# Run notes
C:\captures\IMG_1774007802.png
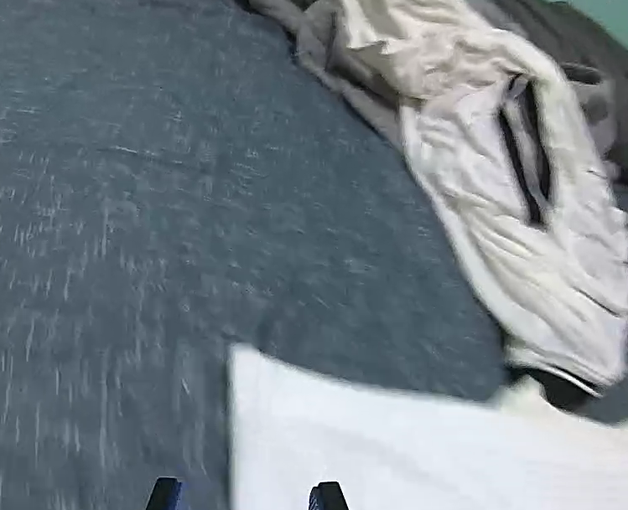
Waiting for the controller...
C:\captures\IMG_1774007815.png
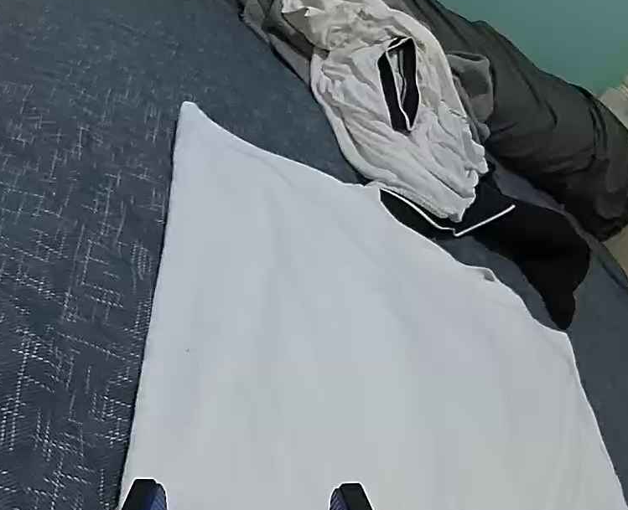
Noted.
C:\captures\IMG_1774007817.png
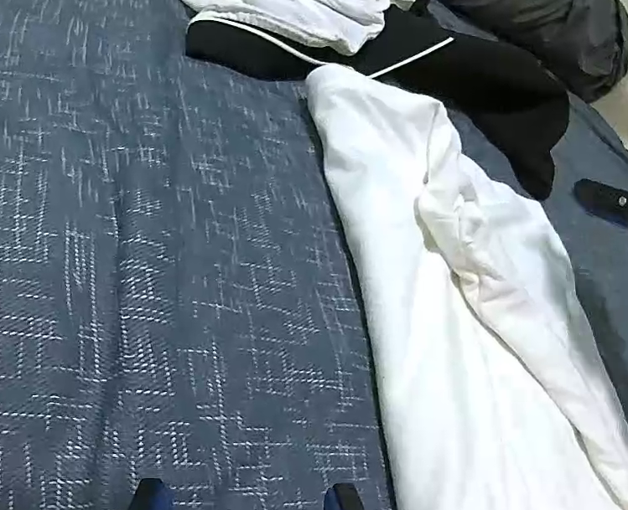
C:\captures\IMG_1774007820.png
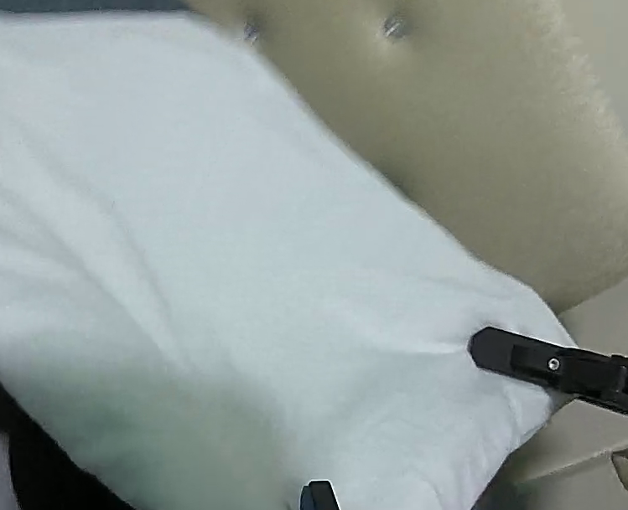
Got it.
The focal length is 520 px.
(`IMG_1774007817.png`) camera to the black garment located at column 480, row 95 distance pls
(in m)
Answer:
It's about 0.463 meters away.
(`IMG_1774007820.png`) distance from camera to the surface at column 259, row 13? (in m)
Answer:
0.384 meters.
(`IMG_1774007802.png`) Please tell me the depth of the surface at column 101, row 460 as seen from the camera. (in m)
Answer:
Around 0.148 meters.
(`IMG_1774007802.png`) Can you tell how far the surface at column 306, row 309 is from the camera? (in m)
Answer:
I'd estimate 0.245 meters.
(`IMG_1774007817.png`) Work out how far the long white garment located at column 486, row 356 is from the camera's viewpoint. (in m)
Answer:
Approximately 0.247 meters.
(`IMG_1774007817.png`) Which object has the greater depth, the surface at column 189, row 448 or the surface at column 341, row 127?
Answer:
That's the surface at column 341, row 127.
